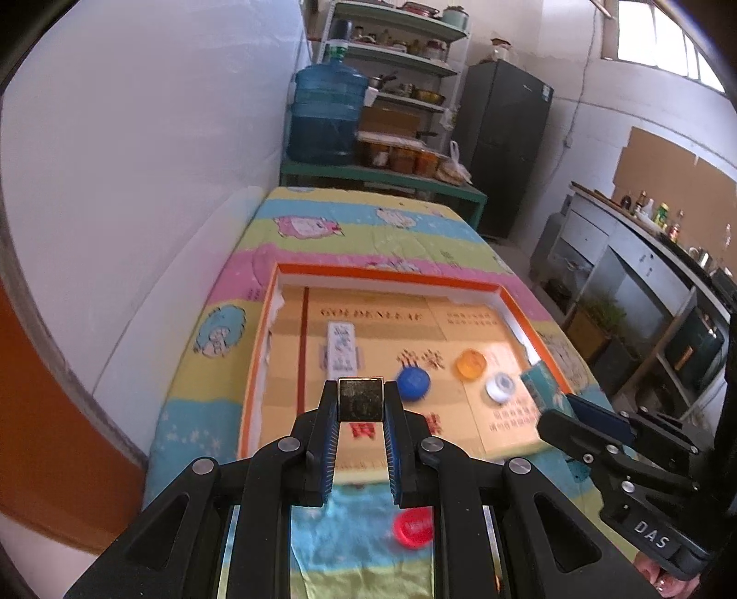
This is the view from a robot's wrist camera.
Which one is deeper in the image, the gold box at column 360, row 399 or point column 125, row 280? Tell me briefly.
I'd go with point column 125, row 280.
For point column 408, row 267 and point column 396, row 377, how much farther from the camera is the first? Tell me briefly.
Something like 6.5 inches.
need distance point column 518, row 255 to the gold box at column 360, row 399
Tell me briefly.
roughly 93.7 inches
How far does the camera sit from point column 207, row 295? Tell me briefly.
Roughly 11.9 inches from the viewpoint.
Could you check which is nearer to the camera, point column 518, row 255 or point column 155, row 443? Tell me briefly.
Point column 155, row 443 is closer to the camera.
